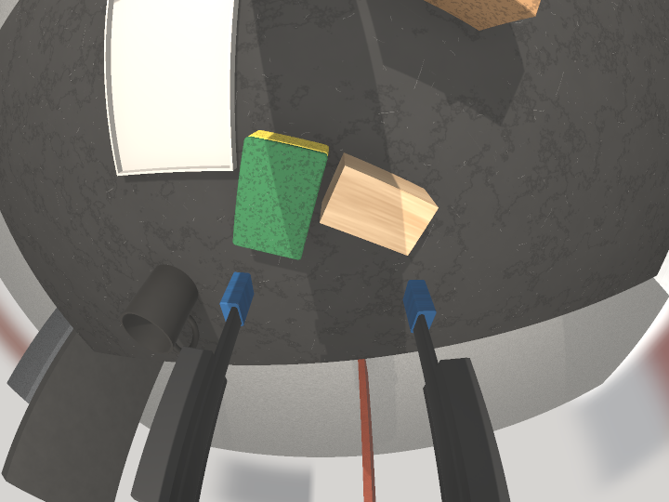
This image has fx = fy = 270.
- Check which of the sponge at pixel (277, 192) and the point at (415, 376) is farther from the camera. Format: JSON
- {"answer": "point at (415, 376)"}
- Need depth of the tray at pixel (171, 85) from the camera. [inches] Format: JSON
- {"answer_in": 7.4}
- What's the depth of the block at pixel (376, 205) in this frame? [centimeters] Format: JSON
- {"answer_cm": 21.7}
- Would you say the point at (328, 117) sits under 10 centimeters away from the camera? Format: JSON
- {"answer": false}
